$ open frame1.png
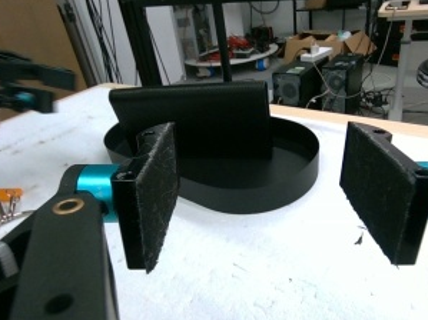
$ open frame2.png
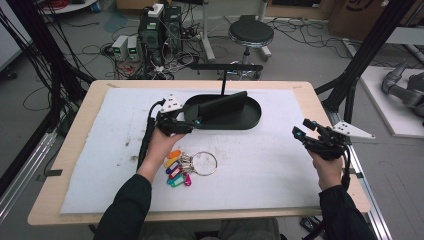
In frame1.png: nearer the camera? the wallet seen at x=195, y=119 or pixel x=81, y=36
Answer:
the wallet seen at x=195, y=119
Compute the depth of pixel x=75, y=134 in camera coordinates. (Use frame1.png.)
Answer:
534 mm
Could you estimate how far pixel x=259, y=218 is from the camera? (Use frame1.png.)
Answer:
286 mm
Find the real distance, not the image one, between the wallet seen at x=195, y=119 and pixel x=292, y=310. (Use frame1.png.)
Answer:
227 mm
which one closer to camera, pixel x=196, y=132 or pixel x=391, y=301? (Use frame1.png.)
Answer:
pixel x=391, y=301
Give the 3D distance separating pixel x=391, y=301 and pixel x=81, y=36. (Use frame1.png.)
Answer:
2093 mm
